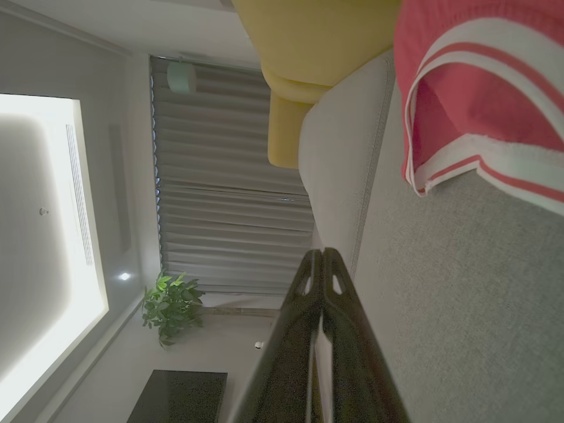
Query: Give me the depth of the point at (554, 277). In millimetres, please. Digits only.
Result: 110
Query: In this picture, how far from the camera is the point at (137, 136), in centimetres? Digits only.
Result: 354.5
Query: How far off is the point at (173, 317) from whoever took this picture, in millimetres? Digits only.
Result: 3428
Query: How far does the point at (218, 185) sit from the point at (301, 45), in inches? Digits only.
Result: 122.0
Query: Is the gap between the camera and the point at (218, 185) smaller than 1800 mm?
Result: no
